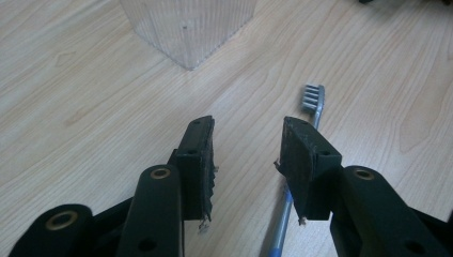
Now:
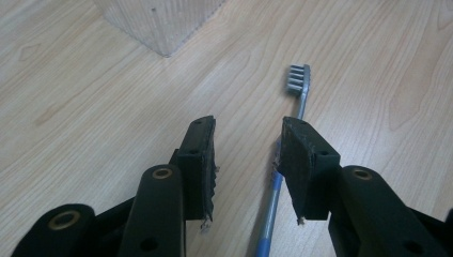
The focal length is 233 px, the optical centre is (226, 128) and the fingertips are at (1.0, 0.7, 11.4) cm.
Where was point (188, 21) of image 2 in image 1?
[212, 39]
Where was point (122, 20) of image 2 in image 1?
[152, 35]
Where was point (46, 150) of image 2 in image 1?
[73, 149]
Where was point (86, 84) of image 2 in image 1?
[113, 90]
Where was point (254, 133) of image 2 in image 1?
[269, 146]
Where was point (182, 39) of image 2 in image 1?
[205, 54]
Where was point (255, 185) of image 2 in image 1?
[268, 196]
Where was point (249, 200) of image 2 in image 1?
[262, 210]
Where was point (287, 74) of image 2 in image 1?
[303, 93]
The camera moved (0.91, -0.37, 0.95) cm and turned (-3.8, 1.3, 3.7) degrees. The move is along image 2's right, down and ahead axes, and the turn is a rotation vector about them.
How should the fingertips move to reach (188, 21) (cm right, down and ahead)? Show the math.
In image 1: (212, 39)
Lens distortion: small
With the camera's turn undone = (212, 39) rotated by (3.8, -1.3, -3.7) degrees = (200, 22)
Disparity in x = 200 − 188 = 12 px
Pixels from centre = 200 − 226 = -26 px
Depth = (focal length × move right − pixels from centre × move ahead) ÷ disparity = (233 × 0.91 − (-26) × 0.95) ÷ 12 = (212.03 − (-24.7)) ÷ 12 = 236.73 ÷ 12 = 19.7 cm
Right of the camera = (x − centre x) × depth ÷ focal length = (188 − 226) × 19.7 ÷ 233 = -3.2 cm
Down from the camera = (y − centre y) × depth ÷ focal length = (21 − 128) × 19.7 ÷ 233 = -9.0 cm
From the fingertips = (right, down, depth) − fingertips = (-3.2, -9.0, 19.7) − (1.0, 0.7, 11.4) = (-4.2, -9.7, 8.3) cm
Between the fingers? no
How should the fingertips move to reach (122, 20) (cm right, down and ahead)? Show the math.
In image 1: (152, 35)
Lens distortion: small
With the camera's turn undone = (152, 35) rotated by (3.8, -1.3, -3.7) degrees = (137, 21)
Disparity in x = 137 − 122 = 15 px
Pixels from centre = 137 − 226 = -89 px
Depth = (focal length × move right − pixels from centre × move ahead) ÷ disparity = (233 × 0.91 − (-89) × 0.95) ÷ 15 = (212.03 − (-84.55)) ÷ 15 = 296.58 ÷ 15 = 19.8 cm
Right of the camera = (x − centre x) × depth ÷ focal length = (122 − 226) × 19.8 ÷ 233 = -8.8 cm
Down from the camera = (y − centre y) × depth ÷ focal length = (20 − 128) × 19.8 ÷ 233 = -9.2 cm
From the fingertips = (right, down, depth) − fingertips = (-8.8, -9.2, 19.8) − (1.0, 0.7, 11.4) = (-9.8, -9.9, 8.4) cm
Between the fingers? no
